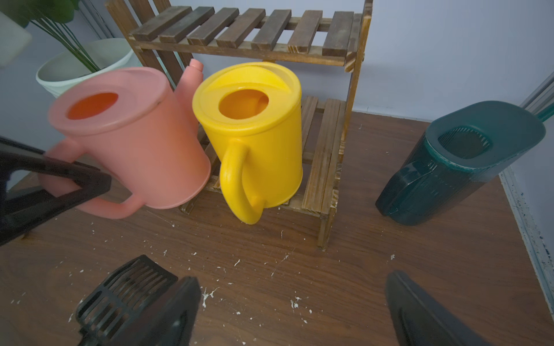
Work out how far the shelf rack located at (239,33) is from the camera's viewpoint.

23 cm

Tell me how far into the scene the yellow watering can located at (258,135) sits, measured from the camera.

15 cm

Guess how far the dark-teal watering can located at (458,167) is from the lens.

23 cm

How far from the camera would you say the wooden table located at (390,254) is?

34 cm

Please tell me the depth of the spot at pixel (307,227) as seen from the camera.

37 cm

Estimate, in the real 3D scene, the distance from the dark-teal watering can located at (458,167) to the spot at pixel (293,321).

30 cm

